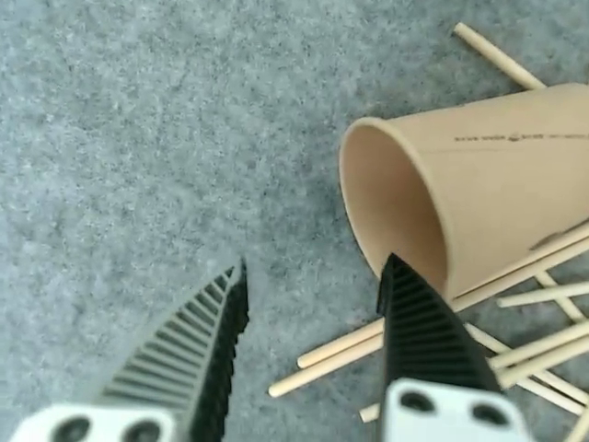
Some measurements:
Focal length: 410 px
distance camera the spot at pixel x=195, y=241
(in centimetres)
About 18.0 cm.
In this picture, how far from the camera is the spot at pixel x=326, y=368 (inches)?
Maybe 7.5 in.
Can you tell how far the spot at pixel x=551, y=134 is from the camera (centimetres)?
Maybe 13.1 cm.
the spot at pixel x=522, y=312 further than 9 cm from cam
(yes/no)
yes
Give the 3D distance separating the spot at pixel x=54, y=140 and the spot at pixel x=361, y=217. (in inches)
Around 5.1 in, point to point.
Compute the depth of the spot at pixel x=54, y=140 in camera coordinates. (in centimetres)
The depth is 16.8 cm.
